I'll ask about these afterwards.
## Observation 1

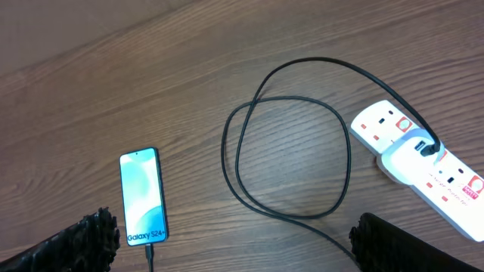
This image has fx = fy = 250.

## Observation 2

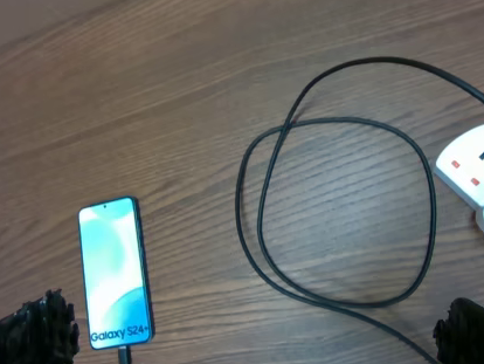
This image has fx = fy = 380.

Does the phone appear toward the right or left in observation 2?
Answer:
left
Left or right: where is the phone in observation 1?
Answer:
left
